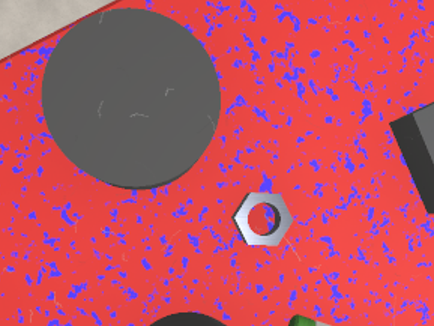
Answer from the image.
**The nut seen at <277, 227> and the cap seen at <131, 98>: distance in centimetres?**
7.1

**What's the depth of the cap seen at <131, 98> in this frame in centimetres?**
18.3

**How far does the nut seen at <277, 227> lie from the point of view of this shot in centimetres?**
20.8

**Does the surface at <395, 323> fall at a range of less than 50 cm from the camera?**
Yes

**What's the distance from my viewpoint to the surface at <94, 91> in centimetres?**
18.2

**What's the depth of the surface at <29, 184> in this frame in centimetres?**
20.8

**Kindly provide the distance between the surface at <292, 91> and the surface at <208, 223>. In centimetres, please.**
6.1

